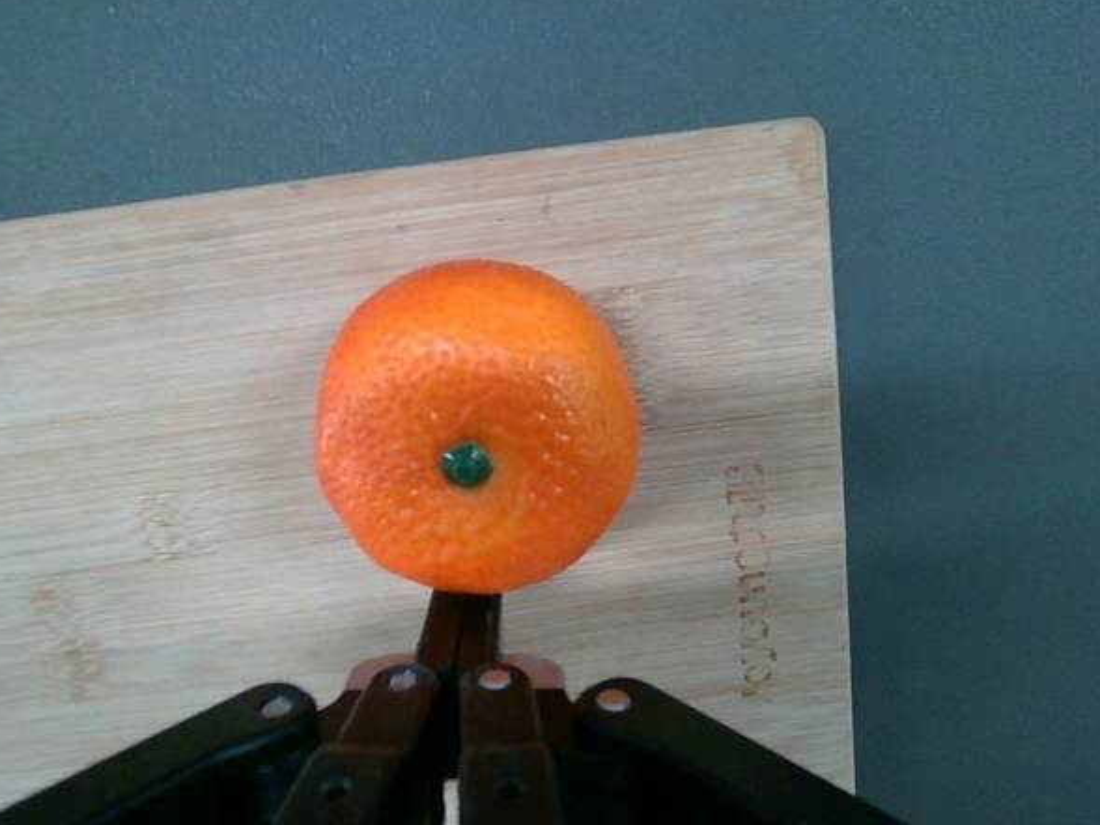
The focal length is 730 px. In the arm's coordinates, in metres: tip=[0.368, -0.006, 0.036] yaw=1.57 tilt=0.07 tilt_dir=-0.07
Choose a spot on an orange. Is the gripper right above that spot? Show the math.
Orange: at (480, 422)
Where the gripper would land: (475, 597)
Error right in the image ≈ 0.007 m
Error up in the image ≈ 0.061 m
Image right, in the arm's axes = (cos(yaw), sin(yaw)) = (cos(1.57), sin(1.57)) = (0.001, 1.000)
Image up, in the arm's axes = (-sin(yaw), cos(yaw)) = (-1.000, 0.001)
Move = error right × image right + error up × image up = 0.007 × (0.001, 1.000) + 0.061 × (-1.000, 0.001) = (-0.061, 0.007) m
Target = tip + move = (0.368, -0.006) + (-0.061, 0.007) = (0.307, 0.001) m
Distance to move = √((-0.061)² + 0.007²) = 0.061 m
Lined up (within 0.02 m)? 0.061 ≥ 0.02, so no
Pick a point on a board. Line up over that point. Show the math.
Board: at (131, 559)
Where the gripper would land: (475, 597)
Error right in the image ≈ -0.092 m
Error up in the image ≈ 0.013 m
Image right, in the arm's axes = (cos(yaw), sin(yaw)) = (cos(1.57), sin(1.57)) = (0.001, 1.000)
Image up, in the arm's axes = (-sin(yaw), cos(yaw)) = (-1.000, 0.001)
Move = error right × image right + error up × image up = -0.092 × (0.001, 1.000) + 0.013 × (-1.000, 0.001) = (-0.013, -0.092) m
Target = tip + move = (0.368, -0.006) + (-0.013, -0.092) = (0.355, -0.098) m
Distance to move = √((-0.013)² + (-0.092)²) = 0.093 m
Lined up already (within 0.02 m)? 0.093 ≥ 0.02, so no
